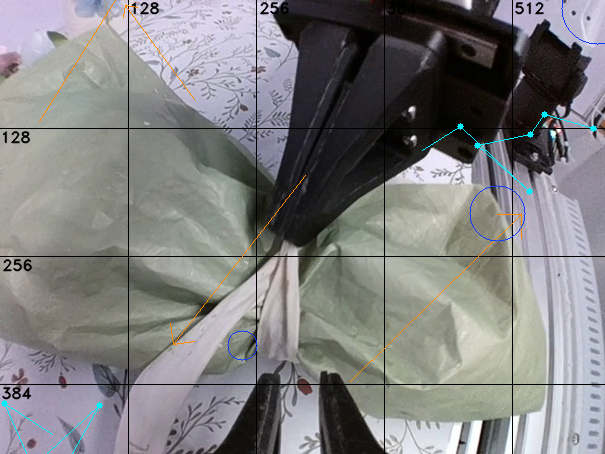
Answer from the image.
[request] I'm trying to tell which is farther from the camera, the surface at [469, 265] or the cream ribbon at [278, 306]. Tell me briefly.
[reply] The surface at [469, 265], I'd say.
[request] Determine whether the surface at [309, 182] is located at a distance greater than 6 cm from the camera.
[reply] yes
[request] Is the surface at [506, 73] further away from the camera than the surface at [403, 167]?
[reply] no
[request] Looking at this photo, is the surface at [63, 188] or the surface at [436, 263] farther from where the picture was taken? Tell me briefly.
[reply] the surface at [436, 263]
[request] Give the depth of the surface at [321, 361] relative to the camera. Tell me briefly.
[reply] Roughly 12.2 cm.
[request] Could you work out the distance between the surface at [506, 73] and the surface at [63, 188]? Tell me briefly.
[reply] Roughly 16.9 cm in a straight line.
